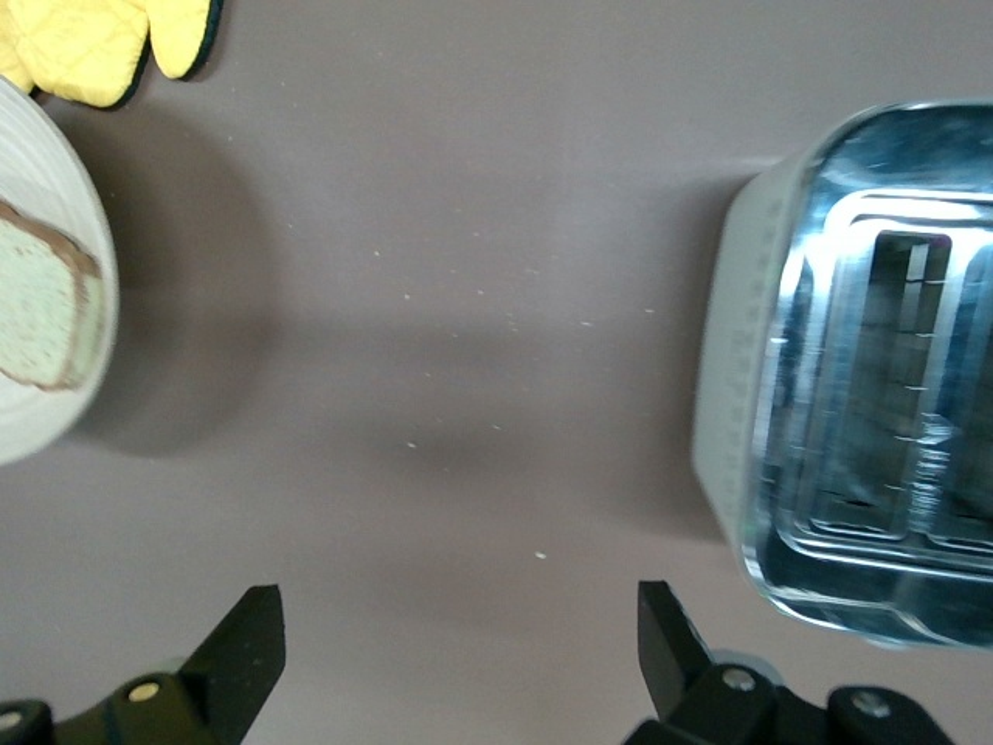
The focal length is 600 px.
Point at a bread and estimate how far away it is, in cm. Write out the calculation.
Location: (50, 280)
Opposite edges: (51, 228), (51, 390)
Span in the image = 390 − 228 = 162 px
Actual span ≈ 13.9 cm
Distance = focal length × actual span ÷ span in the image = 600 × 13.9 ÷ 162 = 51.5 cm
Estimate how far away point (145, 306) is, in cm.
52.1
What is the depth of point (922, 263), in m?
0.270
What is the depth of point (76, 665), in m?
0.597
